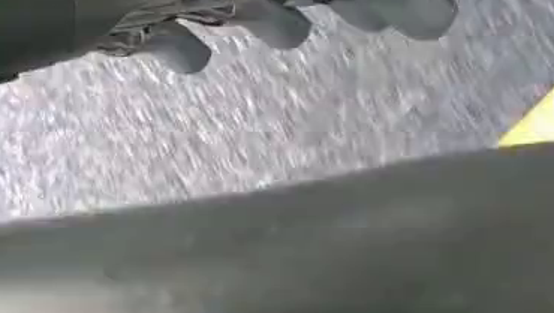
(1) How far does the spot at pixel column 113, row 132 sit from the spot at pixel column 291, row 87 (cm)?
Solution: about 28.8 cm
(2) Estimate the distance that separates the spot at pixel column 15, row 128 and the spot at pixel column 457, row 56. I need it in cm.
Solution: about 69.3 cm
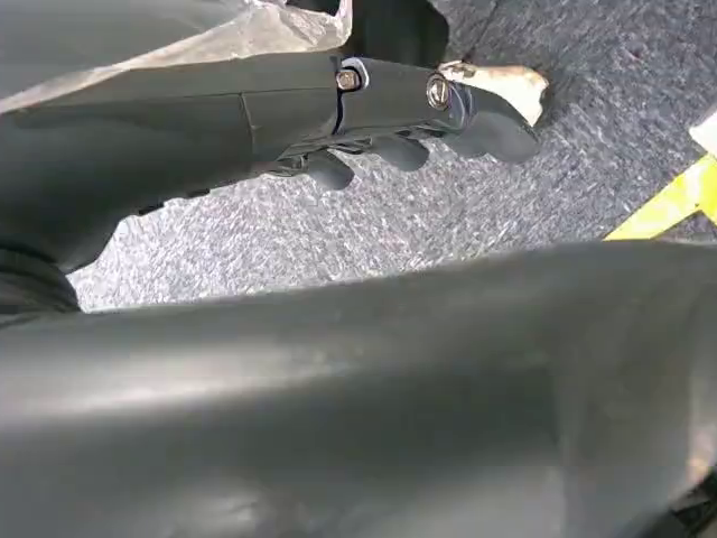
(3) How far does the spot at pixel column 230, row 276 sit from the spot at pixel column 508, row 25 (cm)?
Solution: about 65.5 cm
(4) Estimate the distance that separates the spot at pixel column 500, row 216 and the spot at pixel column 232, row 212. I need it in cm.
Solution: about 55.0 cm
